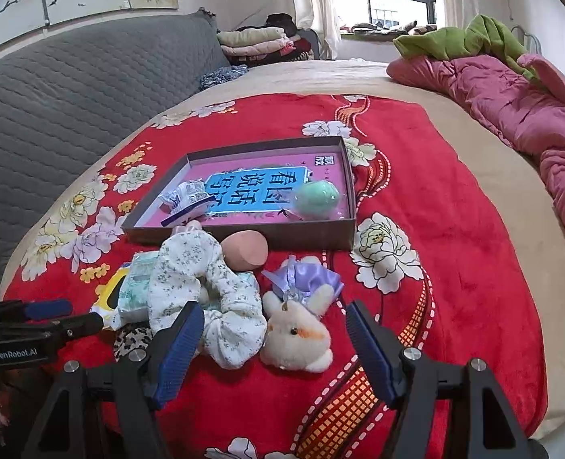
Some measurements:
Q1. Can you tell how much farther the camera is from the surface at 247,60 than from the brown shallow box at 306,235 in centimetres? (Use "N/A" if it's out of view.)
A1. 133.3 cm

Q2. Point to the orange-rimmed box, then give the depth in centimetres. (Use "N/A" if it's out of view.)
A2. N/A

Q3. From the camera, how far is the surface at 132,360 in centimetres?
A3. 6.4 cm

